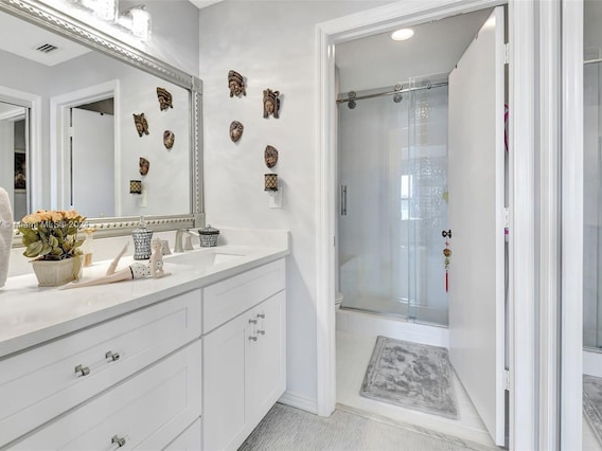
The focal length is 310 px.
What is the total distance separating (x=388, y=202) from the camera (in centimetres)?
310

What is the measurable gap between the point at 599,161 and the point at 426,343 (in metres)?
1.94

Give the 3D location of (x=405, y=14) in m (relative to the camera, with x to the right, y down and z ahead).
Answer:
(0.51, -1.04, 1.53)

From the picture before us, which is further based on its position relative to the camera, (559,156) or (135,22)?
(135,22)

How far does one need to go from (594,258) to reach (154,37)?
2.34 metres

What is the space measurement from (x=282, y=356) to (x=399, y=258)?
1.76 m

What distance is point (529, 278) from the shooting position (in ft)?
4.57

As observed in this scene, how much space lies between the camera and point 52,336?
69 cm

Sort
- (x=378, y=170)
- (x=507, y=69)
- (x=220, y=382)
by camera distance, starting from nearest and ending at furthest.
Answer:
(x=220, y=382) < (x=507, y=69) < (x=378, y=170)

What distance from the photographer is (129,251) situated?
163cm

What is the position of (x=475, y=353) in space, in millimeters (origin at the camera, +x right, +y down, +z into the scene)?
(977, 717, 1767)

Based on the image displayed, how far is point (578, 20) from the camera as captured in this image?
3.95 ft

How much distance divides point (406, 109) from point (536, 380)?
237 cm

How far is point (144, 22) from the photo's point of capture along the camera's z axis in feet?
5.23

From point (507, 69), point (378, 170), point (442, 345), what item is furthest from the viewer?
point (378, 170)

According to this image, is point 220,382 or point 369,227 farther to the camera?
point 369,227

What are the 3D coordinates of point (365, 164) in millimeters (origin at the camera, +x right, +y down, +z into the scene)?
(650, -624, 3182)

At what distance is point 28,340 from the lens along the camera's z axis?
642 millimetres

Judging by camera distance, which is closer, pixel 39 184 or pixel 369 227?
pixel 39 184

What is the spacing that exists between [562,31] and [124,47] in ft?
6.54

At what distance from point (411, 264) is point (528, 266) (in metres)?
1.63

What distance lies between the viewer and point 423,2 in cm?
149

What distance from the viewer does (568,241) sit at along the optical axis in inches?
49.8
